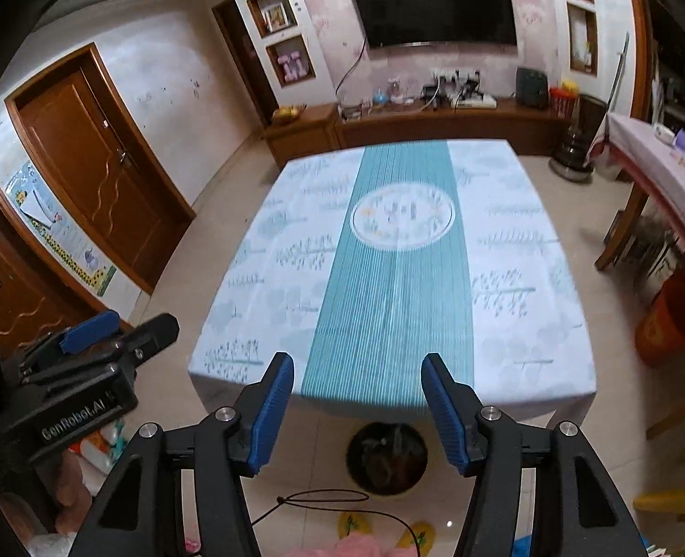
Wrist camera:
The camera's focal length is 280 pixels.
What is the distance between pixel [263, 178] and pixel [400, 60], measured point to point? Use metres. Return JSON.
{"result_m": 1.46}
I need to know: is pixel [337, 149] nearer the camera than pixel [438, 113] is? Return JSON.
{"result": false}
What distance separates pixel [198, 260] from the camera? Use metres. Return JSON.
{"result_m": 1.76}
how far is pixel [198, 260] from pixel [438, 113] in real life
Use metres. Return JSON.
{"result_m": 1.87}
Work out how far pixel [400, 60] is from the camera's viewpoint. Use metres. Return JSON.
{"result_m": 1.50}
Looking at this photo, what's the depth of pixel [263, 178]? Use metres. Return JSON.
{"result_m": 2.20}
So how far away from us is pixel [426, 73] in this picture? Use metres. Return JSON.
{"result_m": 1.54}
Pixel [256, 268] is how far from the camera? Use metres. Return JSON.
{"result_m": 0.53}
